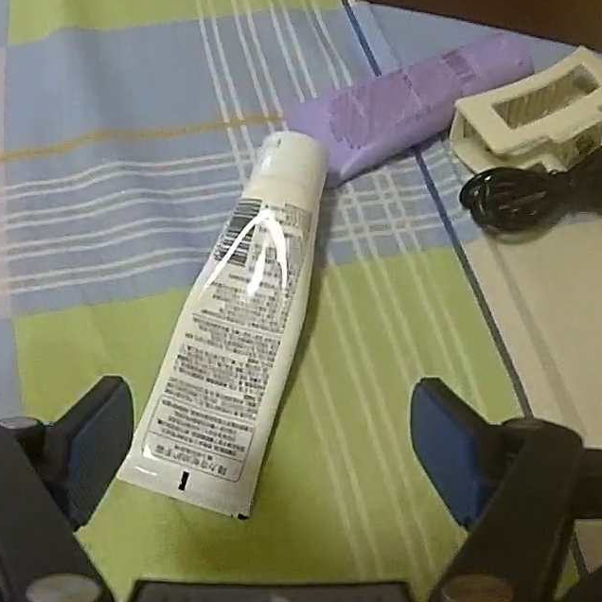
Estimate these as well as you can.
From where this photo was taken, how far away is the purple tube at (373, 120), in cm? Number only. 29.5
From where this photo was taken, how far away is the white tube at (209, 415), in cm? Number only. 23.0
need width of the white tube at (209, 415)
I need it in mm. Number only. 42
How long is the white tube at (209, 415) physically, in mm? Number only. 139
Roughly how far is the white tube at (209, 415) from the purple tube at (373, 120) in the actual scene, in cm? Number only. 14.1
